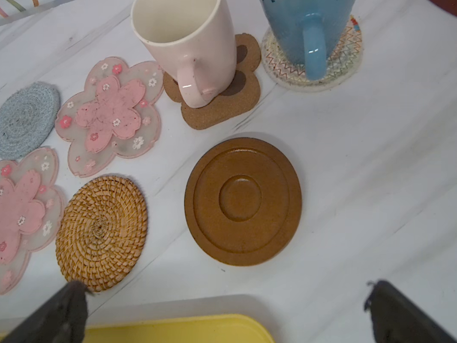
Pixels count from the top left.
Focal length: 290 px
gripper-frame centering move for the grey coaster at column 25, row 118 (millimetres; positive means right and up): (-265, -72)
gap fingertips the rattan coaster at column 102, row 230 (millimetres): 242
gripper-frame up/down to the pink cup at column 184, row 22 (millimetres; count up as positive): +50
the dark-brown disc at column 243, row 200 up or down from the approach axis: down
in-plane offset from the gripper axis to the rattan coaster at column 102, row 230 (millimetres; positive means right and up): (-123, -130)
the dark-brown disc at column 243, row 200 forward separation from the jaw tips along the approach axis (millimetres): 150
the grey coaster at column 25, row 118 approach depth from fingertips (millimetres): 297
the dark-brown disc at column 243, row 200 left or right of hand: right
